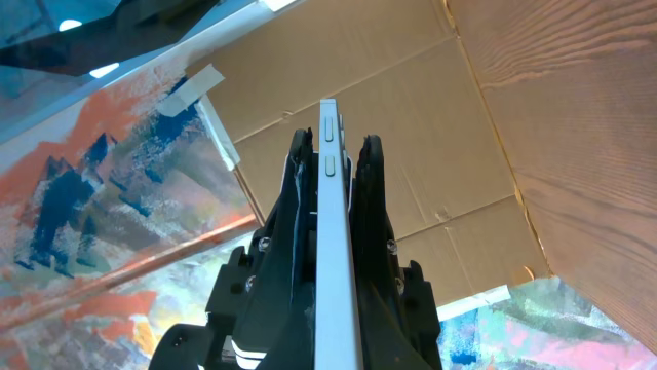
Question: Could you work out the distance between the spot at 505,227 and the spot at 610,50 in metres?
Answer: 0.537

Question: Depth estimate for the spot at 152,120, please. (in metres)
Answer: 0.879

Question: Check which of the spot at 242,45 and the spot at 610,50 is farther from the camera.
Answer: spot at 242,45

